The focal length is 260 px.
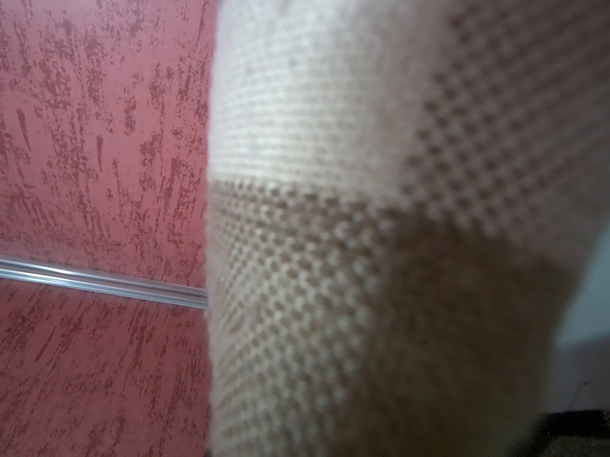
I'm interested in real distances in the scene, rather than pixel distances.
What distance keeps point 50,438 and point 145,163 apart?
48.4 centimetres

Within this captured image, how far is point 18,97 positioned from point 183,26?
0.226 meters

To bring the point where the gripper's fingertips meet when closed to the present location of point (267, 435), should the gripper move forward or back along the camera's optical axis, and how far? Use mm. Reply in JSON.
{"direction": "back", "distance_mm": 41}

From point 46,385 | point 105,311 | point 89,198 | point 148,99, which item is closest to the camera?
point 148,99

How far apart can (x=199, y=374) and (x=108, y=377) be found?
7.27 inches

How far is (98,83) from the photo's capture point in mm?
294

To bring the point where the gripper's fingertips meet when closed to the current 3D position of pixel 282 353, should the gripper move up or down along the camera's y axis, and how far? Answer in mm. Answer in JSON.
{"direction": "up", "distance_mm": 25}

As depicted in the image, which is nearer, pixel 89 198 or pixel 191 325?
pixel 89 198

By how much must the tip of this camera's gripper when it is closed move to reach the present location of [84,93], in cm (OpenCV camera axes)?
(-26.7, -20.4, 20.4)

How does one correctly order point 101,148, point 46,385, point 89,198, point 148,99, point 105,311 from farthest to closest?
point 105,311 → point 46,385 → point 89,198 → point 101,148 → point 148,99

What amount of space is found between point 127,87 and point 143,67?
0.111 ft

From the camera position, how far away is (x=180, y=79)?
0.303m

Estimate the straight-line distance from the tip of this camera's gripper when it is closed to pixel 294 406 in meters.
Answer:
0.044

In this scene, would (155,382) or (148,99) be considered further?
(155,382)

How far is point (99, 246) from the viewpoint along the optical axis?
0.500 m

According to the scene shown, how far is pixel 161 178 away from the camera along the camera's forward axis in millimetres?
399

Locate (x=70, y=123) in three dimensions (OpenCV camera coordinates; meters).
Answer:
(-0.310, -0.129, 0.321)

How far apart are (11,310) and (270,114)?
2.472ft

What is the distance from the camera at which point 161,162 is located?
379 mm

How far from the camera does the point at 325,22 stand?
0.048 m

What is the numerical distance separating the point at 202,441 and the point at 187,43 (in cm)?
67.2

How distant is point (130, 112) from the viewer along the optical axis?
12.67 inches

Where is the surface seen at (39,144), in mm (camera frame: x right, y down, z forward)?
(-368, -108, 335)

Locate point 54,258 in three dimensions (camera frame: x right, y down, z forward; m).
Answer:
(-0.526, 0.059, 0.510)

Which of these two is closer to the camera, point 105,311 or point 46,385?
point 46,385

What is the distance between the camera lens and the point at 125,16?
25.5 cm

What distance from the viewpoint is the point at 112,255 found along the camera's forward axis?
52.7 cm
